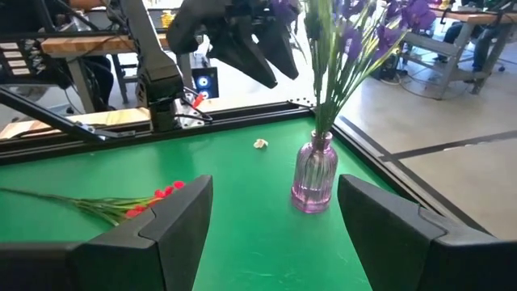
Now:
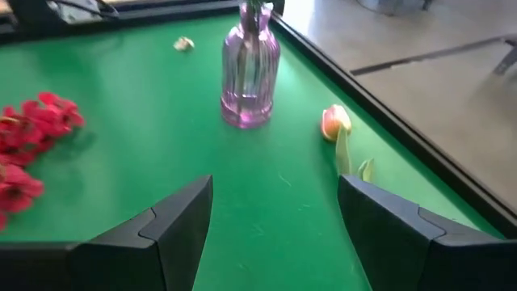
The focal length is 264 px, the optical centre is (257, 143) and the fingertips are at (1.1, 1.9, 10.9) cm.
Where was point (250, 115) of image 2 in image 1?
[314, 204]
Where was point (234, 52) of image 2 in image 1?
[305, 159]
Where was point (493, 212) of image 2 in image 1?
out of view
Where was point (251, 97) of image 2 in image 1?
[316, 190]
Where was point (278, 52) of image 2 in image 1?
[336, 160]
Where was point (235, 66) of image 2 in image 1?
[305, 169]
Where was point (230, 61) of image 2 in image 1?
[301, 165]
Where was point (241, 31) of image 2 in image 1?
[310, 147]
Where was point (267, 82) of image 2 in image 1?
[328, 181]
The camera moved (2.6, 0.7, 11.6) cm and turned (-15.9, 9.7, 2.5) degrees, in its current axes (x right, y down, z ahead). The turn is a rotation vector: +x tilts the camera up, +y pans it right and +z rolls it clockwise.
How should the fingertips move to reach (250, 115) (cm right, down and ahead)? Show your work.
Same point in image 1: (314, 204)
Lens distortion: small
With the camera's turn undone = (314, 204) rotated by (15.9, -9.7, -2.5) degrees = (268, 128)
Shift in x = 268 - 250 = 18 px
Pixels from centre = 268 - 257 = 11 px
Depth = (focal length * move right - pixels from centre * move ahead) / shift = (264 * 2.6 - 11 * 11.6) / 18 = (686.4 - 127.6) / 18 = 558.8 / 18 = 31.0 cm
Right of the camera = (x - centre x) * depth / focal length = (250 - 257) * 31.0 / 264 = -0.8 cm
Down from the camera = (y - centre y) * depth / focal length = (115 - 143) * 31.0 / 264 = -3.3 cm
From the fingertips = (right, down, depth) - fingertips = (-0.8, -3.3, 31.0) - (1.1, 1.9, 10.9) = (-1.9, -5.2, 20.1) cm
Between the fingers? no
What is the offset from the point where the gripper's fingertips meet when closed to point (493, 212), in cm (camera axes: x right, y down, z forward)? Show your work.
Same point in image 1: out of view, so can't triangulate
Depth ≈ 25.4 cm
Right of the camera ≈ 23.1 cm
Down from the camera ≈ 6.8 cm
From the fingertips = (right, down, depth) - fingertips = (23.1, 6.8, 25.4) - (1.1, 1.9, 10.9) = (22.0, 4.9, 14.5) cm
Between the fingers? no
